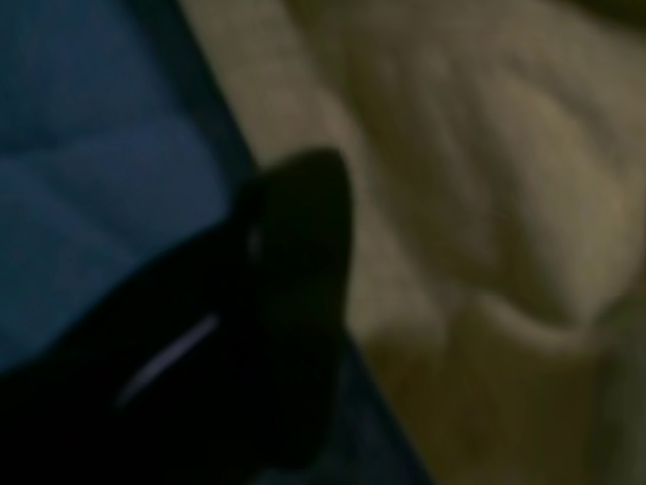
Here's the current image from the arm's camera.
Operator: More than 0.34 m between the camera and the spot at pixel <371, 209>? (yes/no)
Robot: no
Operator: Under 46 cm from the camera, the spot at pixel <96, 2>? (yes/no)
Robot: yes
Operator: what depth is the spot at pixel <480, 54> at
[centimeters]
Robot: approximately 15.0 cm
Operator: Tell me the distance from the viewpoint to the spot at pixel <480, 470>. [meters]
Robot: approximately 0.145 m
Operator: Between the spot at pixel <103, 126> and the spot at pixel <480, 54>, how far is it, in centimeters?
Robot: approximately 9.2 cm
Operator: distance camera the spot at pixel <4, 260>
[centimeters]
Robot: approximately 20.2 cm
